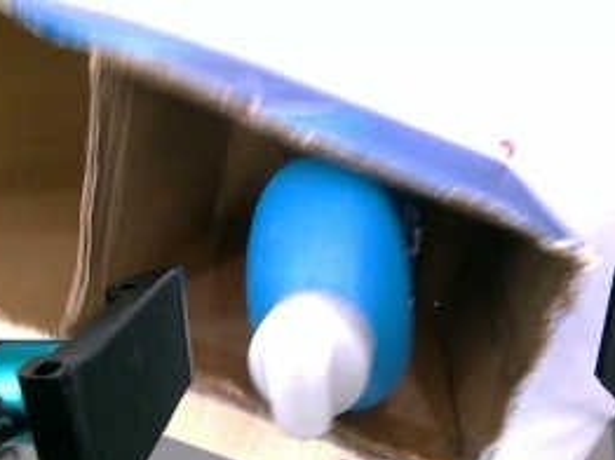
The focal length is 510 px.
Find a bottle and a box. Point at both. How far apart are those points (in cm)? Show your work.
Bottle: pixel (327, 252), depth: about 14.8 cm
Box: pixel (496, 266), depth: about 23.6 cm
Gap across the image: about 7.4 cm
Depth gap = 23.6 - 14.8 = 8.8 cm
Total distance = sqrt(gap across the image^2 + depth gap^2) = sqrt(7.4^2 + 8.8^2) = 11.5 cm
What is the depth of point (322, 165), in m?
0.168
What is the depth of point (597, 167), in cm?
28.8
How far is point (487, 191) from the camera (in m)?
0.162
